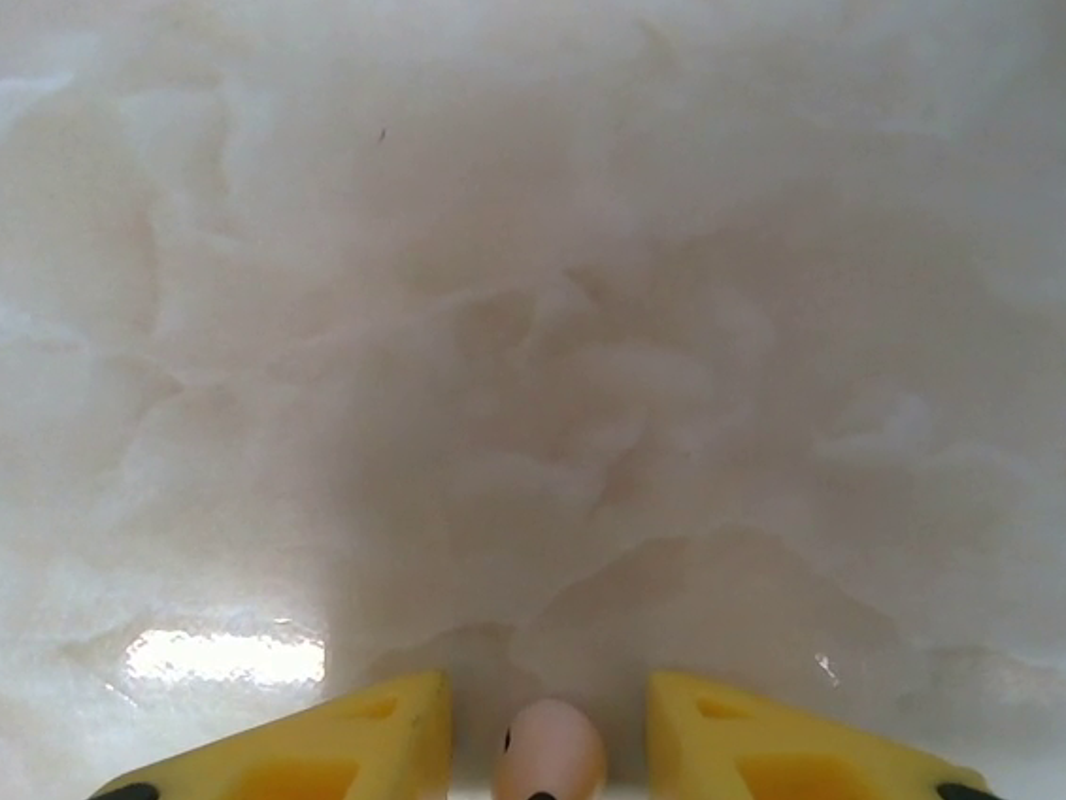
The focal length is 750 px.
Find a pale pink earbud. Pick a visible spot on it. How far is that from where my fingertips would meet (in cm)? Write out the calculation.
Where the fingertips would meet: at (548, 707), depth ≈ 9.3 cm
Pale pink earbud: at (549, 776), depth ≈ 8.2 cm
Ahead = object depth − fingertip depth = 8.2 − 9.3 = -1.1 cm
Right of the fingertips ≈ 0.0 cm
Down from the fingertips ≈ 0.4 cm
Distance = √(ahead² + right² + down²) = √((-1.1)² + 0.0² + 0.4²) = 1.2 cm
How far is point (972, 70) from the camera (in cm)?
7.7
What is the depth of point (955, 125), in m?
0.078
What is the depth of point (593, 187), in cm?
8.0
